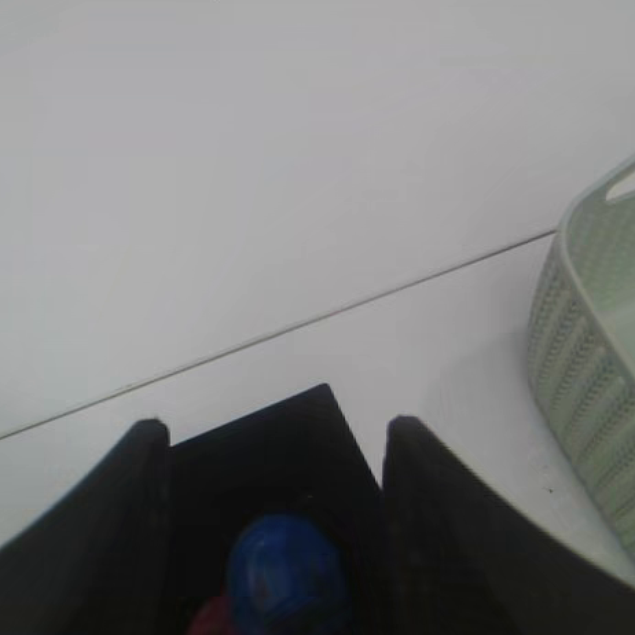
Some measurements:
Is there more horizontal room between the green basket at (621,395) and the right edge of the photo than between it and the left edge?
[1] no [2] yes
1
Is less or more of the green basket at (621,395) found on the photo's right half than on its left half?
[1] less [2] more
2
